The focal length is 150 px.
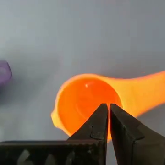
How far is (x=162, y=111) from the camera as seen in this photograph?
0.602 feet

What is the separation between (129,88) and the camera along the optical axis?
5.44 inches

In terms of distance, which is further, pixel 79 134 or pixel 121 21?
pixel 121 21

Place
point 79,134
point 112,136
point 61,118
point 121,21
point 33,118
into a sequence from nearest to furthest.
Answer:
point 79,134 → point 112,136 → point 61,118 → point 121,21 → point 33,118

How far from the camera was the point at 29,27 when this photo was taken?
0.221 meters

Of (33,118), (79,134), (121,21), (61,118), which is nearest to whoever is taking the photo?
(79,134)

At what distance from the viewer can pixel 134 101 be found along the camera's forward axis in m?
0.137

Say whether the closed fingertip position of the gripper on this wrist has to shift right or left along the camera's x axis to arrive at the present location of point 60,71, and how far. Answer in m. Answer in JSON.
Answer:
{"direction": "left", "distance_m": 0.050}

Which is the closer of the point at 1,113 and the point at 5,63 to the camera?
the point at 5,63

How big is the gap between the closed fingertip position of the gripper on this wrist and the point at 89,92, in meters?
0.083

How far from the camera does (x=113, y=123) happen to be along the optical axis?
0.274ft

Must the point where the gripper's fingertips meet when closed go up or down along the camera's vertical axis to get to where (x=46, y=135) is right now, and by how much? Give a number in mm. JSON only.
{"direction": "down", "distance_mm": 61}

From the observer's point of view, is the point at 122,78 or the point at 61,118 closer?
the point at 61,118

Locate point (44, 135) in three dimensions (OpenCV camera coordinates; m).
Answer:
(-0.058, 0.082, 0.231)

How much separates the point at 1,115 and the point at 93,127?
227 mm

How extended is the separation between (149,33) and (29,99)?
0.193 m

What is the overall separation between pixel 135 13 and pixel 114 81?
10.2 cm

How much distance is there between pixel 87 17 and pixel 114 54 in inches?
2.42

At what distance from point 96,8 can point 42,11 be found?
7.7cm

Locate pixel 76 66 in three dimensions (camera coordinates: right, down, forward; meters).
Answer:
(-0.007, -0.023, 0.208)

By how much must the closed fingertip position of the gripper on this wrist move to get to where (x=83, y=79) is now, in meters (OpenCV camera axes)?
(-0.018, -0.024, 0.064)

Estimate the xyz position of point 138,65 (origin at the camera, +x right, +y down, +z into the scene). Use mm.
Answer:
(72, -22, 186)

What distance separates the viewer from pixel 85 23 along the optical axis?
0.199 meters

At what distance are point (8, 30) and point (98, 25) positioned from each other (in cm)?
13.6

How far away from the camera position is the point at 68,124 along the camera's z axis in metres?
0.164

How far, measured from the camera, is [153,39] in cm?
17.8

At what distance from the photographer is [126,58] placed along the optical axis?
190 mm
